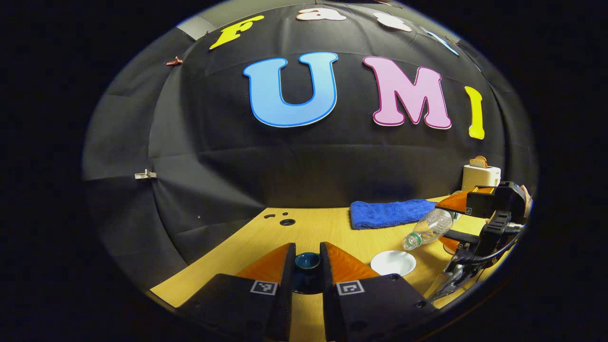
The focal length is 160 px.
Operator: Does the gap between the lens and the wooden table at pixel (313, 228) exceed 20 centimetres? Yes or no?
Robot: yes
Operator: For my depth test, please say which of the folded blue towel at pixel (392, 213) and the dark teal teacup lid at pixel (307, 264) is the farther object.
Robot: The more distant is the folded blue towel.
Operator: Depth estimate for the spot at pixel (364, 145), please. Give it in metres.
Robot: It's roughly 0.438 metres from the lens.
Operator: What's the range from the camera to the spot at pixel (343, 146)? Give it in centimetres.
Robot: 45.0 centimetres or so.
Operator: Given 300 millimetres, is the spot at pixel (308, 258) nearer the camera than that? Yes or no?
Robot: yes
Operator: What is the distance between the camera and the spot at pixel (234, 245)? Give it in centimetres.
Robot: About 32.1 centimetres from the camera.
